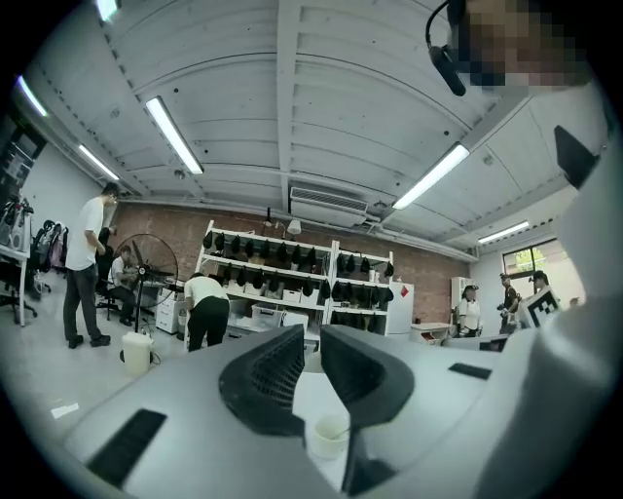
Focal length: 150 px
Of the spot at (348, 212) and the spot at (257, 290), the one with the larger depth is the spot at (348, 212).
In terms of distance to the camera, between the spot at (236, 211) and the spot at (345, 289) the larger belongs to the spot at (236, 211).
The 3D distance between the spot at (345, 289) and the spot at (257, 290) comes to 1.40 meters.
